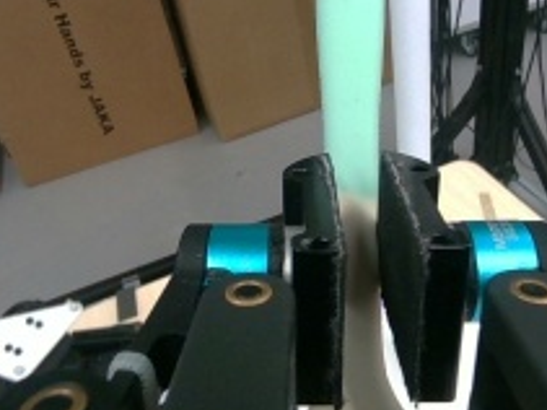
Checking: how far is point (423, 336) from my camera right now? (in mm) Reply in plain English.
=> Seen from the camera, point (423, 336) lies at a depth of 79 millimetres.
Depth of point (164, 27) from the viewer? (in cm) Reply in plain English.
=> In this image, the depth of point (164, 27) is roughly 181 centimetres.
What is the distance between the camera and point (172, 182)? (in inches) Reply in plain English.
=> The camera is separated from point (172, 182) by 74 inches.
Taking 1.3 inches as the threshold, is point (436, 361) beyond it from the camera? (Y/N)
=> Y
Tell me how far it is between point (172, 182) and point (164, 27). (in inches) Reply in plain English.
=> The Euclidean distance from point (172, 182) to point (164, 27) measures 20 inches.
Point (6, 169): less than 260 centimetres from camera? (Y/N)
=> Y
